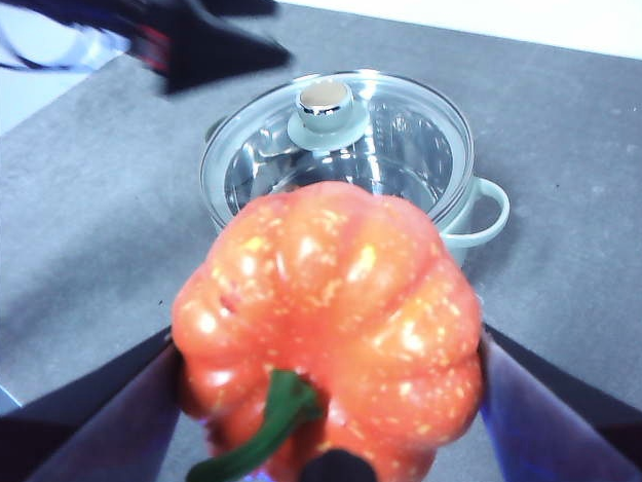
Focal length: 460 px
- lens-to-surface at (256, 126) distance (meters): 0.48
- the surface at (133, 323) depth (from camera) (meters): 0.49
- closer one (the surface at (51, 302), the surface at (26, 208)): surface at (51, 302)
